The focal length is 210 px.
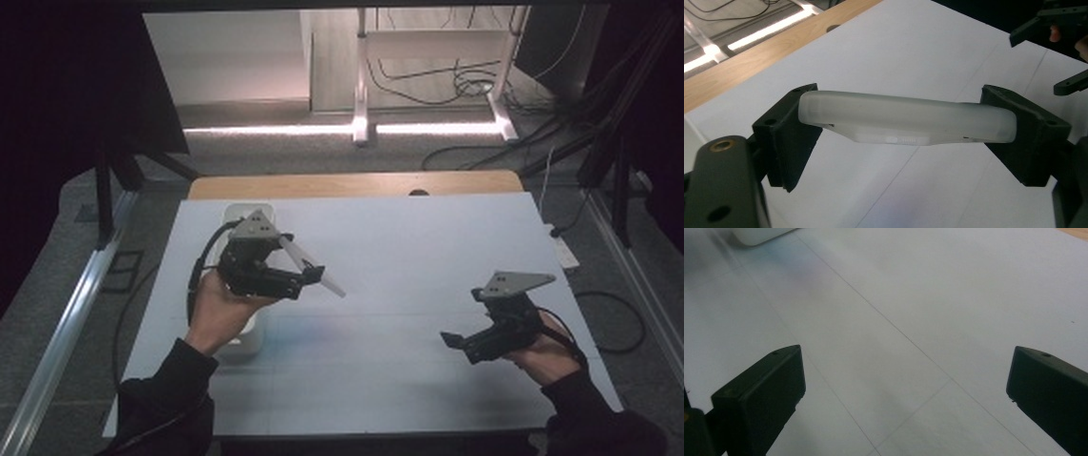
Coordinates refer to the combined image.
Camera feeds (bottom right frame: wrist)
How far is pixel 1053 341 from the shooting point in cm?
21.1

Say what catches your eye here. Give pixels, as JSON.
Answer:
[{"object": "tray", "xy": [759, 232]}]

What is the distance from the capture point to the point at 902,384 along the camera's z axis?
7.66 inches

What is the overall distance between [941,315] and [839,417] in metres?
0.15

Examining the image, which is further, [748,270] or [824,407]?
[748,270]

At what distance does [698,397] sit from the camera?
0.642 feet

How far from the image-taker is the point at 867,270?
0.28 metres

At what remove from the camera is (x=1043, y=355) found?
80mm

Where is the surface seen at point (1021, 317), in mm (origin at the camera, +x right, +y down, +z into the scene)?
(151, -27, 228)

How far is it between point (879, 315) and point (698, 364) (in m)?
0.20

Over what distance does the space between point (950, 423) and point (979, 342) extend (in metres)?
0.09

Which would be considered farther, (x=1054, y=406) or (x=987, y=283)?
(x=987, y=283)

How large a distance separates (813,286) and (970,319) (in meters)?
0.20

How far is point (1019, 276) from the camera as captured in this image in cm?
26.2

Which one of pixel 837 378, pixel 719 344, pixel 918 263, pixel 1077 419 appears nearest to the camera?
pixel 1077 419

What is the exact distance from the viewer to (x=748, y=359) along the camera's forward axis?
8.46 inches

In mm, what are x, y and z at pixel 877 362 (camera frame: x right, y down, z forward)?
(-8, 21, 207)

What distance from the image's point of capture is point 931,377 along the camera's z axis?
197 millimetres
